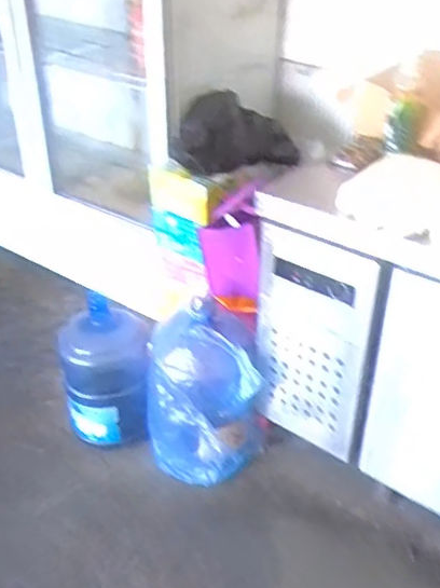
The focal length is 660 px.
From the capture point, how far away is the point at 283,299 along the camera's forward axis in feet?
4.947

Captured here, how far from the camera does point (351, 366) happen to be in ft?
4.759

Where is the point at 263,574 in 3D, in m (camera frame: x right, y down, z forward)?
(0.104, 0.666, 1.548)

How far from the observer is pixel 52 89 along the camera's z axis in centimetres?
218.0

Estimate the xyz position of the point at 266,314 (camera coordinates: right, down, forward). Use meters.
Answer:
(0.112, 0.049, 1.567)

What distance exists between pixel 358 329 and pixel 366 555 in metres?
0.578

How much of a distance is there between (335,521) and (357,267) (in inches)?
27.99

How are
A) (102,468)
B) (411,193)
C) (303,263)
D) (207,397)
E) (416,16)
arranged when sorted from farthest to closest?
(416,16) → (102,468) → (207,397) → (303,263) → (411,193)

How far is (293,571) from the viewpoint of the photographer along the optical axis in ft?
5.066

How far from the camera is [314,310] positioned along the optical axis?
4.853ft

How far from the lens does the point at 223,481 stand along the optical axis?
1.794m

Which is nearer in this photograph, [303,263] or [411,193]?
[411,193]

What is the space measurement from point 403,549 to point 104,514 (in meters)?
0.760

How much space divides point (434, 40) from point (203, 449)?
1552 millimetres

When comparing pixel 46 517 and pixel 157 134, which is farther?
pixel 157 134

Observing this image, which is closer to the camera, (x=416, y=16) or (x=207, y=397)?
(x=207, y=397)

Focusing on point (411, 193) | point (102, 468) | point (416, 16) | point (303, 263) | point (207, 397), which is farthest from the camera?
point (416, 16)

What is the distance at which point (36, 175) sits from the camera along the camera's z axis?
8.436 ft

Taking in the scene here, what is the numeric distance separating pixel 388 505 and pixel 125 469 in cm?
70.2

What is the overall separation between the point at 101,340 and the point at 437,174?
0.920 m

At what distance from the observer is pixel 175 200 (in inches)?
72.72

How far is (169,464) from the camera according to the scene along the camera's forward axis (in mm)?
1638

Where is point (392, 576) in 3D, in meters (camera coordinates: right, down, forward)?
(0.394, 0.647, 1.492)
